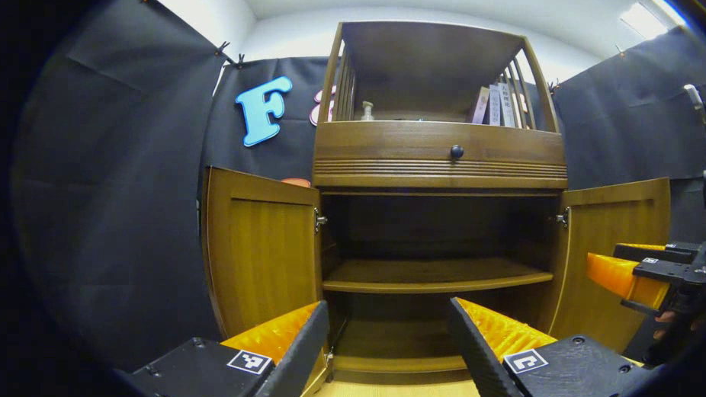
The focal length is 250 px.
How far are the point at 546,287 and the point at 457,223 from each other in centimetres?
44.2

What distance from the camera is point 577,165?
0.846 m

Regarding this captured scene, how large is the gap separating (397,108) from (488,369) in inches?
39.98

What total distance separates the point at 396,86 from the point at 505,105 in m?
0.457

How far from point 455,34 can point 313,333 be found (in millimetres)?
899

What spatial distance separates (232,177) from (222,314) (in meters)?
0.167

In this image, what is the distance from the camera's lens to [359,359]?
45.7 centimetres

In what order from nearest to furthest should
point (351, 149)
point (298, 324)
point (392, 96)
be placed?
point (298, 324), point (351, 149), point (392, 96)

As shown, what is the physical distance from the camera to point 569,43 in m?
1.068

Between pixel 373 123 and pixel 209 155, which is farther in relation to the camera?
pixel 209 155

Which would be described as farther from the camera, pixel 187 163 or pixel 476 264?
pixel 187 163

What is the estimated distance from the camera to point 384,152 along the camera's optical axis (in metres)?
0.462

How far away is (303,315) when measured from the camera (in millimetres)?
129

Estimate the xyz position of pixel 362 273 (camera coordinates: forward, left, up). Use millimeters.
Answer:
(563, -18, -206)

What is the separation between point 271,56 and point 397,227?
1571 millimetres

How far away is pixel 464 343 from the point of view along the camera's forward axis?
3.84 inches

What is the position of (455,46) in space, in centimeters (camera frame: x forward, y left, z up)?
(62.8, -32.2, 59.5)

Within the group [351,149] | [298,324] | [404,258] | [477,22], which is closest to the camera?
[298,324]

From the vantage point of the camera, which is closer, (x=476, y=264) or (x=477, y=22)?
(x=476, y=264)

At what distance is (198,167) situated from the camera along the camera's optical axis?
33.69 inches

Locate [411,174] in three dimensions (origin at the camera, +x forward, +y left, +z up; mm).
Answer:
(445, -108, 52)

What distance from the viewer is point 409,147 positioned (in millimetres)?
456

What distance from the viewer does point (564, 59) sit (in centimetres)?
102.7
